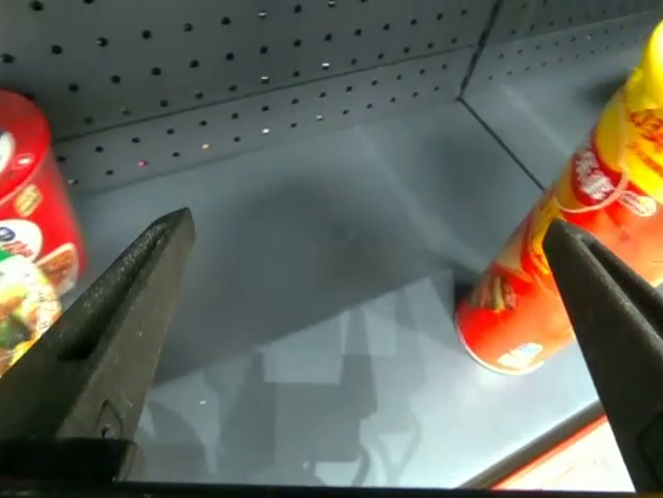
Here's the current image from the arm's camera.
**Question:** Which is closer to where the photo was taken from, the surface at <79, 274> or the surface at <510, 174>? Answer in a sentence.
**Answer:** The surface at <79, 274> is closer.

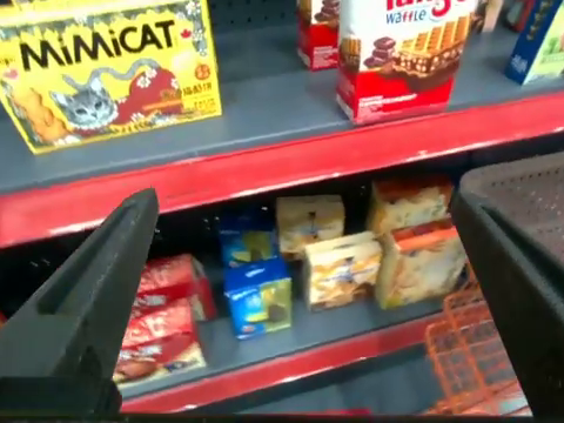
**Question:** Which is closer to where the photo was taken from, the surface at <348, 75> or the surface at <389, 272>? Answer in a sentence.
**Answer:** The surface at <348, 75> is closer.

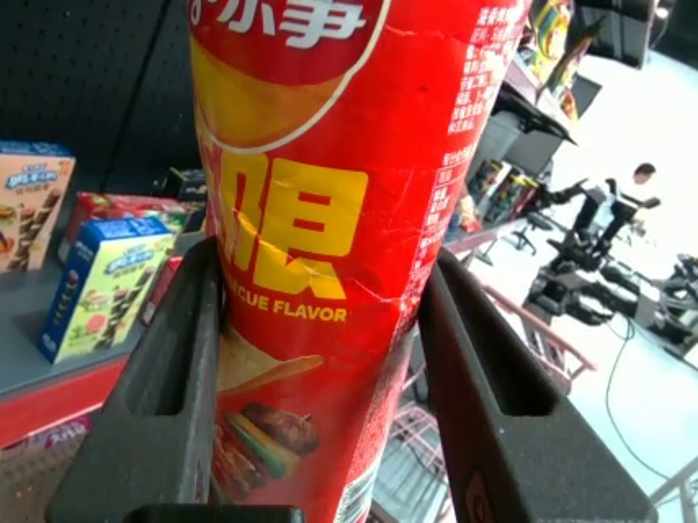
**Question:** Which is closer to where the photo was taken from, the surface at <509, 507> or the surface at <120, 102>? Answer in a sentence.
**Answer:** The surface at <509, 507> is closer.

